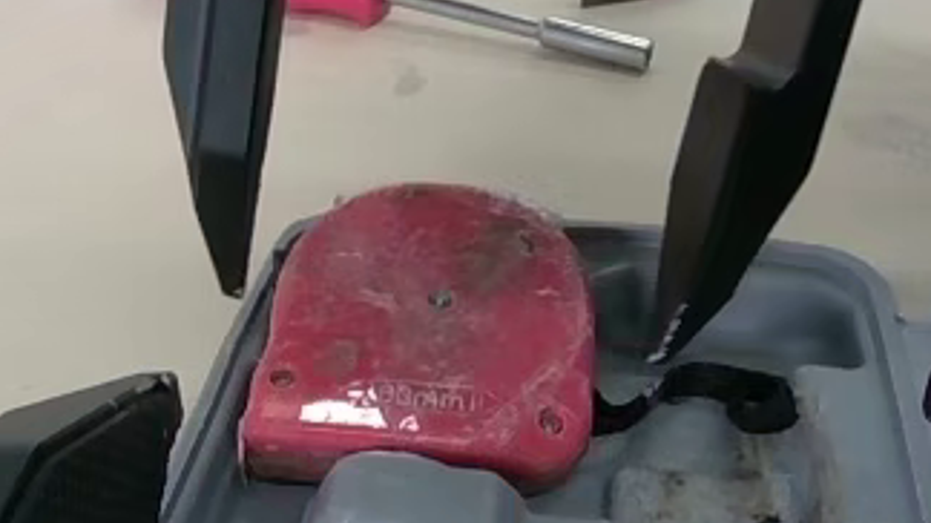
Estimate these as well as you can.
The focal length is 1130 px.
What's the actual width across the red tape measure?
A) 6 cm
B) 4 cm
A) 6 cm
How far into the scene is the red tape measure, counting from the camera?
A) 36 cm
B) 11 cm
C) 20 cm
C) 20 cm
